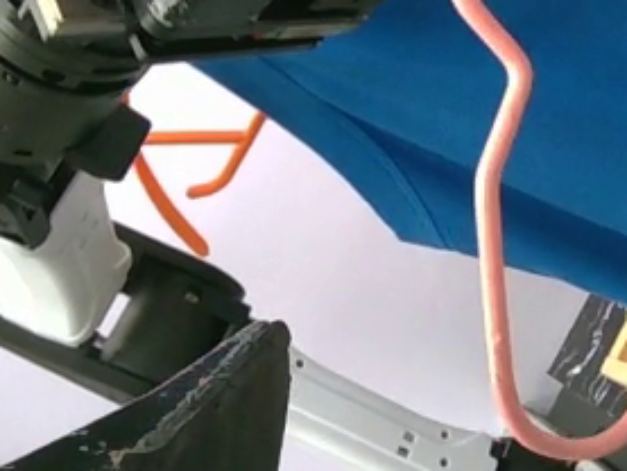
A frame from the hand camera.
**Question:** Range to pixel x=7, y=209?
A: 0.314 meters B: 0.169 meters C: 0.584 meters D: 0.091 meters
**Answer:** A

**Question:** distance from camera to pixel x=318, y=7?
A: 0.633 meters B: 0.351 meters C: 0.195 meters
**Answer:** C

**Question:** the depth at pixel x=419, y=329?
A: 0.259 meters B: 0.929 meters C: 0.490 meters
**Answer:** B

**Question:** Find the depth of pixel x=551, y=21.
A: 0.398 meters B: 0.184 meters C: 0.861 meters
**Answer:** A

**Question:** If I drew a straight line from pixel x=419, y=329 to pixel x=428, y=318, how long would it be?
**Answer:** 0.015 meters.

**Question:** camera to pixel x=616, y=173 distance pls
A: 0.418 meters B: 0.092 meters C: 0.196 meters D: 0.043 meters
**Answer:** A

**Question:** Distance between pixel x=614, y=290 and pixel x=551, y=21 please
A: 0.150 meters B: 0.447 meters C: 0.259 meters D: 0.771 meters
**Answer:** A

